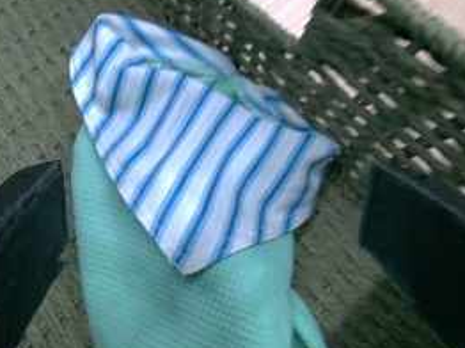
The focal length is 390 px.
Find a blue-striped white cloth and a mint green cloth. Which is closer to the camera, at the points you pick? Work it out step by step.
Blue-striped white cloth: pixel (215, 157), depth ≈ 17.9 cm
Mint green cloth: pixel (220, 318), depth ≈ 15.2 cm
Comparison: 15.2 < 17.9
Answer: mint green cloth
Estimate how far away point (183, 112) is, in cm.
18.3
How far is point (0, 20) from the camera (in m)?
0.245
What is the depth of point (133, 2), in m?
0.249
